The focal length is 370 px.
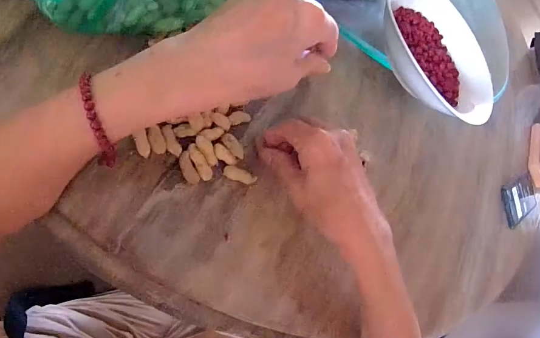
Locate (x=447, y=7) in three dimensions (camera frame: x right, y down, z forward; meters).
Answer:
(0.256, -0.223, 0.448)

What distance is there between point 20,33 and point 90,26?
0.078 meters

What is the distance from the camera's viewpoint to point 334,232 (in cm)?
27.8

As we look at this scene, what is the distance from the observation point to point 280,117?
0.357m

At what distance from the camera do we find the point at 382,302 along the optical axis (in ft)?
0.935

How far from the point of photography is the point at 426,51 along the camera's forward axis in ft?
1.387

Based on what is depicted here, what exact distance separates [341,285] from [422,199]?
0.168 metres

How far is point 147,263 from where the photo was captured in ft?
0.890

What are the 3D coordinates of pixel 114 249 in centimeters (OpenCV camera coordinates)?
(-11.7, 6.1, 26.3)

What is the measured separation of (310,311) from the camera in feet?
1.083

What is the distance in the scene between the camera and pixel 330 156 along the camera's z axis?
0.905 feet

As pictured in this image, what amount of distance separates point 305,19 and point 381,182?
0.812 ft

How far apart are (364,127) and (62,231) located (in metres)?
0.330

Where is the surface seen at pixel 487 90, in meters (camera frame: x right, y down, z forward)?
(0.294, -0.103, 0.431)

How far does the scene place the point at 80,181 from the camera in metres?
0.262

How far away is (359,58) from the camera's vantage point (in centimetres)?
44.7
